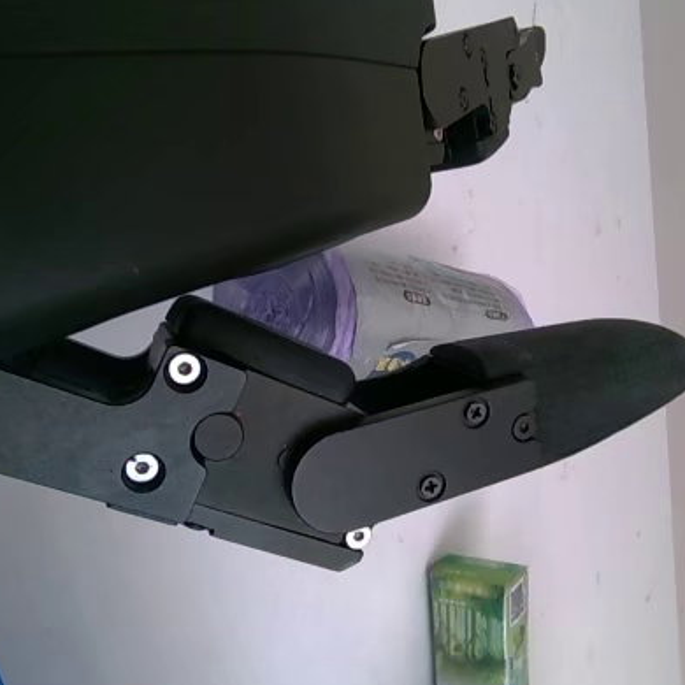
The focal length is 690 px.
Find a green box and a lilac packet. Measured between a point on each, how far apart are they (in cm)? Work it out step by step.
Green box: at (480, 673), depth: about 26.0 cm
Lilac packet: at (413, 295), depth: about 19.0 cm
Gap in the image plane: about 13.9 cm
Depth gap = 26.0 - 19.0 = 7.0 cm
Total distance = sqrt(gap in the image plane^2 + depth gap^2) = sqrt(13.9^2 + 7.0^2) = 15.6 cm
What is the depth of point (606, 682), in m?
0.40
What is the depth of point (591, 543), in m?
0.38
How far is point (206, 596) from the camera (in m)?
0.19
